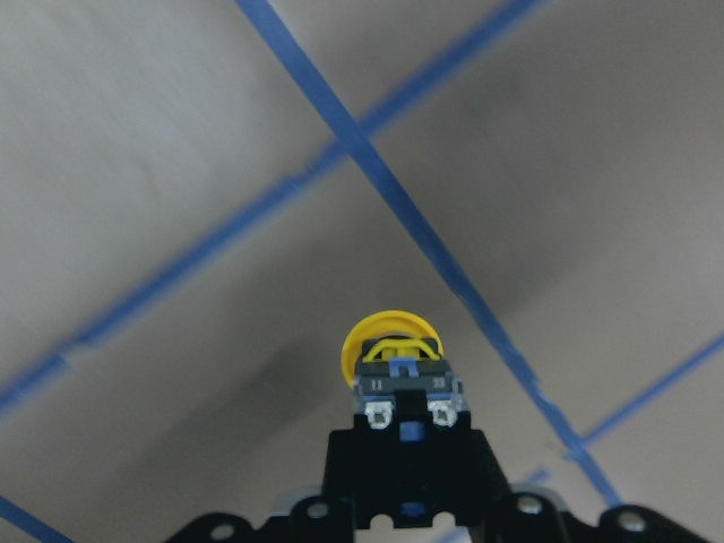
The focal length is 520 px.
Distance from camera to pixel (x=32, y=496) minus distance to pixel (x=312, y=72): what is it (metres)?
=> Around 0.041m.
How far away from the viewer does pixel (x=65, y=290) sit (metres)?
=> Around 0.225m.
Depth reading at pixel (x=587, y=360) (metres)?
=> Around 0.301m.
